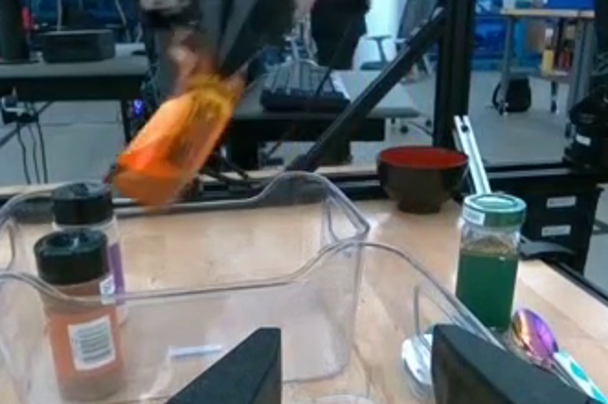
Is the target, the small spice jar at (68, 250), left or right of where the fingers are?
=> left
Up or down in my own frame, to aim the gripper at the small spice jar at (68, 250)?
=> down
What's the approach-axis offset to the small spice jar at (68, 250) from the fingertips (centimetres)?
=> 24.3 centimetres
